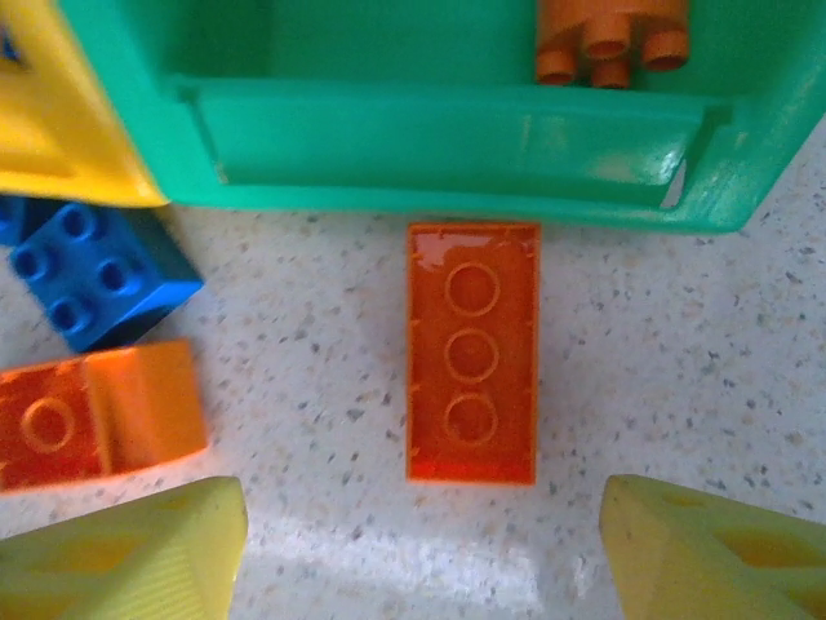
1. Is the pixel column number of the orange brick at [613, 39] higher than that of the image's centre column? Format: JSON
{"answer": "yes"}
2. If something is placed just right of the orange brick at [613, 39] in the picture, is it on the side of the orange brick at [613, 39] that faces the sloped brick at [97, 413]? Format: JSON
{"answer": "no"}
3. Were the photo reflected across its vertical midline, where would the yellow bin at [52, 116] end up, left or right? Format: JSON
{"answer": "right"}
